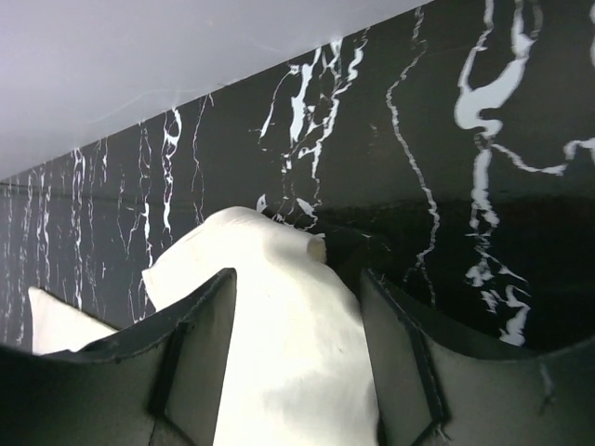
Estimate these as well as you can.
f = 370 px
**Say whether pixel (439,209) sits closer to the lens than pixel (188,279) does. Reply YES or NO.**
YES

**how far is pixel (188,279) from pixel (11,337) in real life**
Approximately 622 millimetres

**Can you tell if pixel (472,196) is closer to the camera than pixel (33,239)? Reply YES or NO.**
YES

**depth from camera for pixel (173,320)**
Approximately 90 millimetres

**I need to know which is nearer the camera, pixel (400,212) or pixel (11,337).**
Pixel (400,212)

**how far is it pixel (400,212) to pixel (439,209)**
Approximately 16 millimetres

